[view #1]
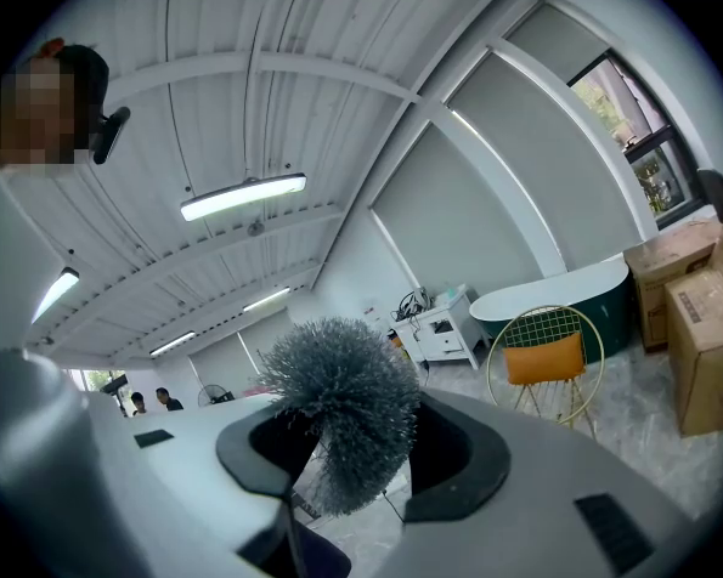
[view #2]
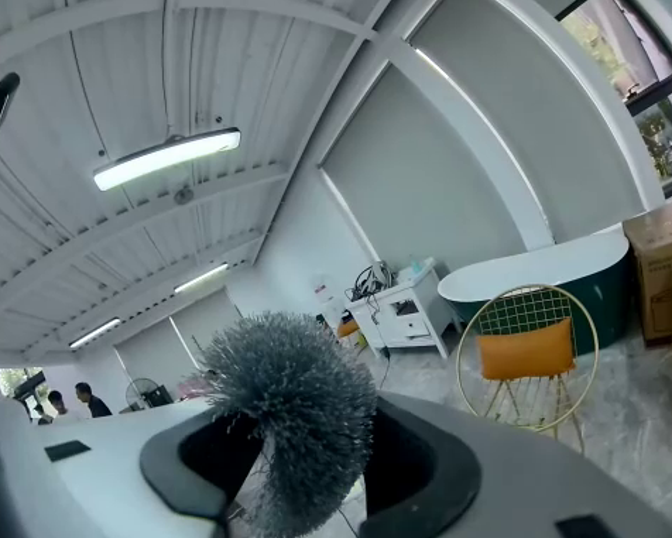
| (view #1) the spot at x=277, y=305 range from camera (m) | 4.30 |
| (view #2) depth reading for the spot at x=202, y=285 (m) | 3.84 |
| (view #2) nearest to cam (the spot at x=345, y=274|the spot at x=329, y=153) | spot at x=329, y=153 |
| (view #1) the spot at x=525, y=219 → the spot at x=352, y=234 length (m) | 2.53 |
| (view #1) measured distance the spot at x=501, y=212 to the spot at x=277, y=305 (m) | 4.59 |
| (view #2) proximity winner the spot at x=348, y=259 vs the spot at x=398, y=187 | spot at x=398, y=187 |
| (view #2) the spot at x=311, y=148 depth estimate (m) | 2.53 |
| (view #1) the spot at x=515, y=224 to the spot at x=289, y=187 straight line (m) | 2.15 |
